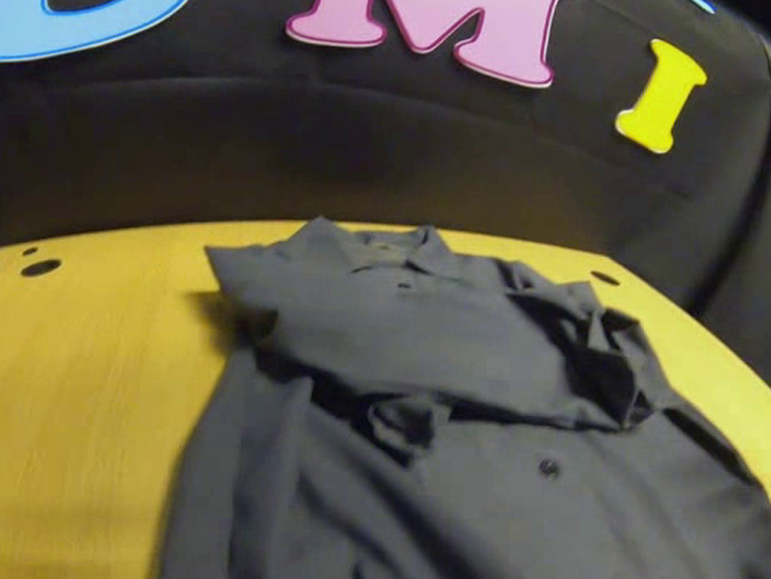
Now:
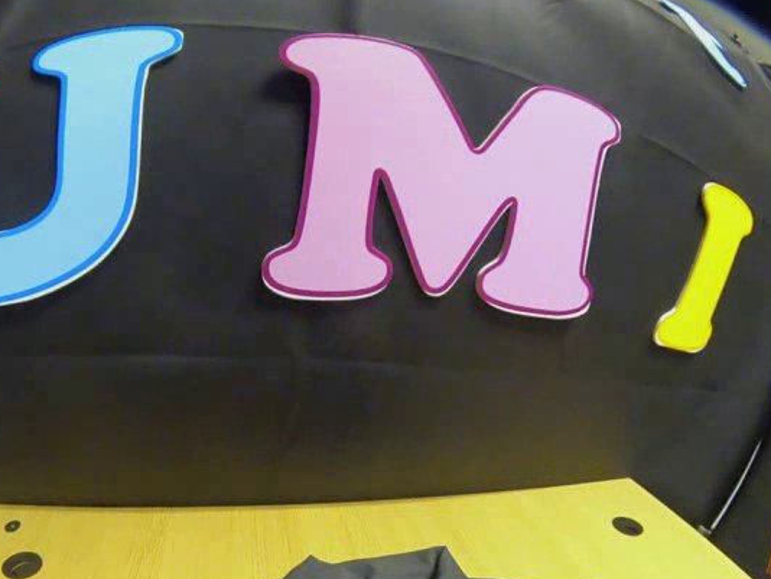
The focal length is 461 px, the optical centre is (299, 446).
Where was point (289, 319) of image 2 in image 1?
[305, 57]
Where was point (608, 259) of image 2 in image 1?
[567, 62]
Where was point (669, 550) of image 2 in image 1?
[649, 305]
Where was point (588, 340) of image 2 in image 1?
[555, 112]
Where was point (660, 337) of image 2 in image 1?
[621, 126]
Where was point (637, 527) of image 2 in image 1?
[614, 281]
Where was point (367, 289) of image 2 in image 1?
[366, 42]
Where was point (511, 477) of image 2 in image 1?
[493, 222]
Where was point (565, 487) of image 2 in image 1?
[549, 246]
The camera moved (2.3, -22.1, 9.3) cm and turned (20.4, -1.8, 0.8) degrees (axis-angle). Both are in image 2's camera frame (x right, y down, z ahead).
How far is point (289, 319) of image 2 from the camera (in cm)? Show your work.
In image 1: (305, 57)
Lens distortion: too large to triangulate
Estimated depth ≈ 40.8 cm
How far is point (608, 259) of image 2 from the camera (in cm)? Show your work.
In image 1: (567, 62)
Lens distortion: too large to triangulate
Estimated depth ≈ 38.5 cm
